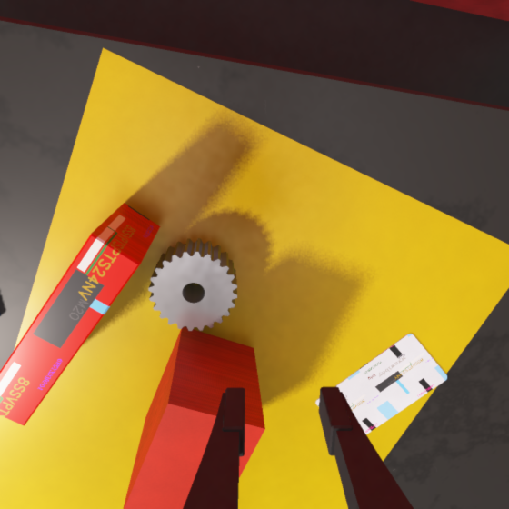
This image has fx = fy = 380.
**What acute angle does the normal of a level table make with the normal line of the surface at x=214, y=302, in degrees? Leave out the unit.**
0

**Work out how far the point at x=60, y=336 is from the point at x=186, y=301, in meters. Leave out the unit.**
0.066

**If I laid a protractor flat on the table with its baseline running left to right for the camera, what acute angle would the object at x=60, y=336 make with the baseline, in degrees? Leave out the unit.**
52

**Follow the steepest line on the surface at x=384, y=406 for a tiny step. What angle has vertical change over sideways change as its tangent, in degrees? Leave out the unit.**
0

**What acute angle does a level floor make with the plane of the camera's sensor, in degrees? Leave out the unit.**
21

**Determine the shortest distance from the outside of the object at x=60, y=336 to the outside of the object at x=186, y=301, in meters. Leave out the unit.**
0.010

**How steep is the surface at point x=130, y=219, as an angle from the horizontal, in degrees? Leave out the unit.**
90

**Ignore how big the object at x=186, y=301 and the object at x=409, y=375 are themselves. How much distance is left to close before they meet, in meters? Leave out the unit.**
0.106

